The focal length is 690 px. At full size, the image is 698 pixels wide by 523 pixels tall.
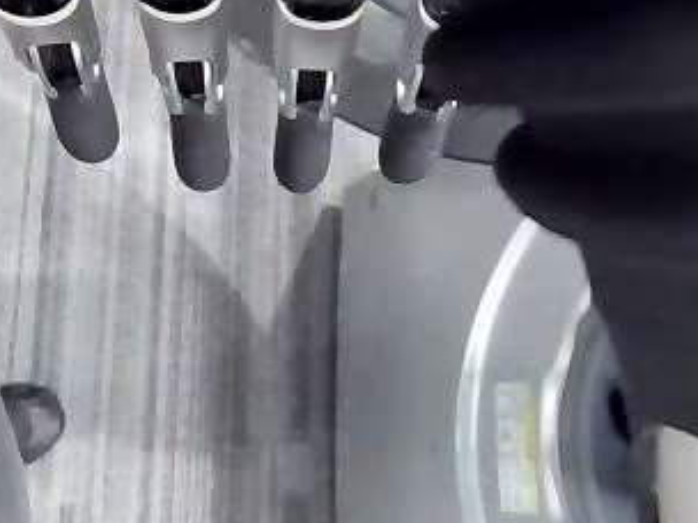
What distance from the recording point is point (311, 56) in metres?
0.136

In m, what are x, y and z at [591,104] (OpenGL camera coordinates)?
(0.021, 0.014, -0.062)

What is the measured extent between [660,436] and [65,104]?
0.434 ft

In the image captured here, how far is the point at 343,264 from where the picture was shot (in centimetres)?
73.1

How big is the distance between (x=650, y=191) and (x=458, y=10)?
0.026 meters

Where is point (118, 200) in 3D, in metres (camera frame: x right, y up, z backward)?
(-0.205, 0.054, -0.610)

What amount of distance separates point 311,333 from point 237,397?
0.098m

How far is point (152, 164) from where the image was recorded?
0.633 m

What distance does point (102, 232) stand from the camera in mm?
597

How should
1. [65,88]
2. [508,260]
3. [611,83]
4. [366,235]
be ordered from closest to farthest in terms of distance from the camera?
[611,83] < [65,88] < [508,260] < [366,235]

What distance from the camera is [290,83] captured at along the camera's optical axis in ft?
0.531

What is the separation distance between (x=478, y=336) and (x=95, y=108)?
446 mm

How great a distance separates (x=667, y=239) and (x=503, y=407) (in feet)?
1.579

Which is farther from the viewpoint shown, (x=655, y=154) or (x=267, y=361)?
(x=267, y=361)

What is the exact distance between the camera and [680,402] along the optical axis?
0.236ft

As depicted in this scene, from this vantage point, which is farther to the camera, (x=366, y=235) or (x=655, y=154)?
(x=366, y=235)

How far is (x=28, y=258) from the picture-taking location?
0.560 m

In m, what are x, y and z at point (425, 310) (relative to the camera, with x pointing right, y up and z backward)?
(0.070, -0.045, -0.632)

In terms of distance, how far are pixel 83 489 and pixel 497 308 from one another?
362 millimetres

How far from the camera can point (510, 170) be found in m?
0.078

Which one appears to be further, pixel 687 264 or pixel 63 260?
pixel 63 260

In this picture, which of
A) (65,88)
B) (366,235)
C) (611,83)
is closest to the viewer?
(611,83)

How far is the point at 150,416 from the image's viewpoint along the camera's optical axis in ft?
1.944
